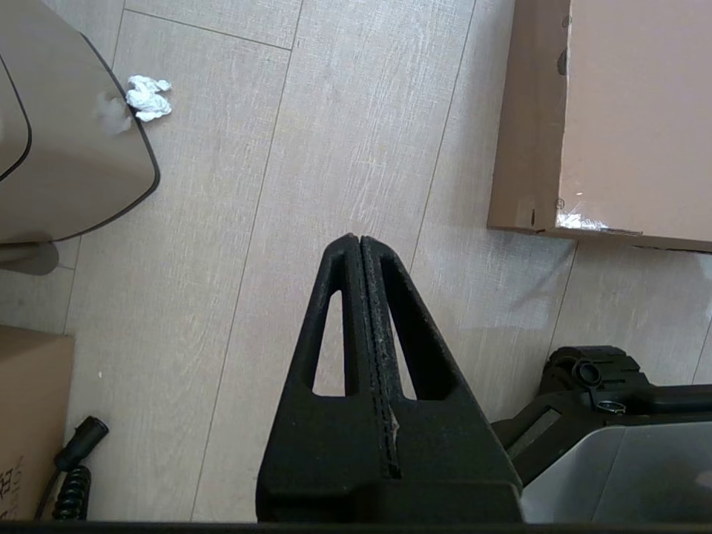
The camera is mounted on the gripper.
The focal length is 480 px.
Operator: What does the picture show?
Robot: A black gripper points over a pale wood-look floor with cardboard boxes, a crumpled white scrap, a coiled black cable and some dark equipment around it.
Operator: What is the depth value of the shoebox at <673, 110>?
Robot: 502 mm
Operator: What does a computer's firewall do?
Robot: Filters network traffic
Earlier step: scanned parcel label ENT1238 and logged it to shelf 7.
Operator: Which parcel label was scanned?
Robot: ENT1238
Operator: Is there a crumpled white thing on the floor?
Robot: Yes, a crumpled white piece lies on the floor near the upper left.
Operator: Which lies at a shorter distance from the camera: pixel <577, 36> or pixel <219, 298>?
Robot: pixel <577, 36>
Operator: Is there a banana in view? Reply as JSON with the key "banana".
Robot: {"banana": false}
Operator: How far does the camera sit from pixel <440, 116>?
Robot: 648 mm
